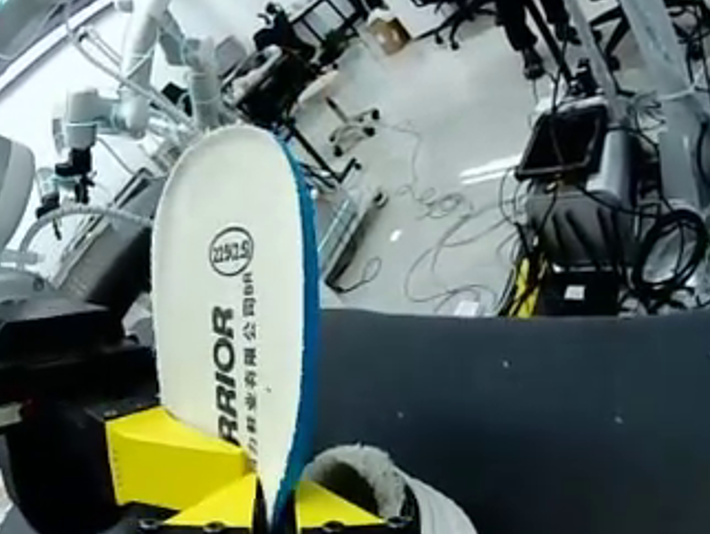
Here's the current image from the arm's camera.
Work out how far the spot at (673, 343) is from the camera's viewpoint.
about 15.1 centimeters
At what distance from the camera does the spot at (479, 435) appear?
about 18.0 centimeters
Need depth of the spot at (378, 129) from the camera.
about 279.2 centimeters
